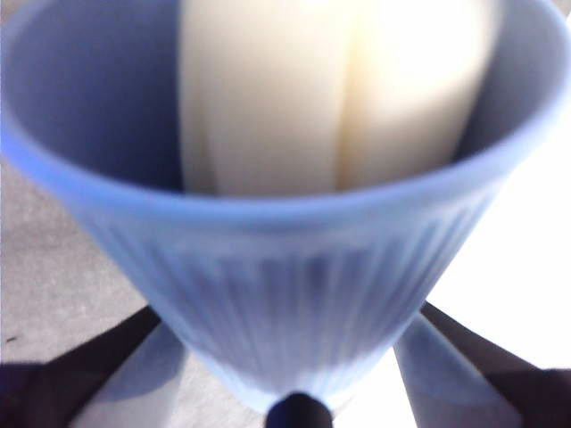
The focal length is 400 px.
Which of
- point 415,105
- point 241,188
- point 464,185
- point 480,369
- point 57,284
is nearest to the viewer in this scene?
point 464,185

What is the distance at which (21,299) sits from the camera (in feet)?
0.634

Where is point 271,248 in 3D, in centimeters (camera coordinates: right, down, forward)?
(-0.3, 0.5, 5.4)

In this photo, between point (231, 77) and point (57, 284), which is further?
point (57, 284)

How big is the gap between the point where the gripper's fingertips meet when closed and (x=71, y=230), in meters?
0.122

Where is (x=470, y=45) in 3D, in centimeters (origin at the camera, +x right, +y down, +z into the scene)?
(3.8, -3.6, 8.7)

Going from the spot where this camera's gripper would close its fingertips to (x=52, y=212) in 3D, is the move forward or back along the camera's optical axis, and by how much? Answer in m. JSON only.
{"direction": "forward", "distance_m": 0.047}

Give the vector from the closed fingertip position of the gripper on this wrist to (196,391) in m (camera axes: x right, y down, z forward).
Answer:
(-0.089, 0.142, 0.244)

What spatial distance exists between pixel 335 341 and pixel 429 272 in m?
0.022

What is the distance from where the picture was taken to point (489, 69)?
0.082 m

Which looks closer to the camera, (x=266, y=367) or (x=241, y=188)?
(x=266, y=367)

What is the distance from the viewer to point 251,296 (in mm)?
63

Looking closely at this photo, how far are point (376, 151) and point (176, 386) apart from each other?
8.7cm

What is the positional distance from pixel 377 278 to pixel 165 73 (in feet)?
0.235

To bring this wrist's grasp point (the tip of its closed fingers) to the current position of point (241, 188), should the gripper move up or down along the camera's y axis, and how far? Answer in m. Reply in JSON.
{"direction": "up", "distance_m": 0.034}

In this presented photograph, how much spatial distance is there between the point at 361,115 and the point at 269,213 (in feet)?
0.242

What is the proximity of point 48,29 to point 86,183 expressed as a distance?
3.3cm

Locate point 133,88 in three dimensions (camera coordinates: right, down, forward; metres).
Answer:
(-0.036, -0.028, 0.090)

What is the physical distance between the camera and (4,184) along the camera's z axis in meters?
0.160

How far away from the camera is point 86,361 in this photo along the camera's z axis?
0.261ft

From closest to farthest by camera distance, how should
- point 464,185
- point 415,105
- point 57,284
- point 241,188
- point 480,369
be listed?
point 464,185 < point 480,369 < point 415,105 < point 241,188 < point 57,284

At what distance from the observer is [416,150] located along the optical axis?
110mm

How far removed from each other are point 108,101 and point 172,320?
0.047 meters

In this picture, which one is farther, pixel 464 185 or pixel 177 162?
pixel 177 162

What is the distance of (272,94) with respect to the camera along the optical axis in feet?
0.379

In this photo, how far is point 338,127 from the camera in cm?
11.9

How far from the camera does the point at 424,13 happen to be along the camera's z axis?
0.096m
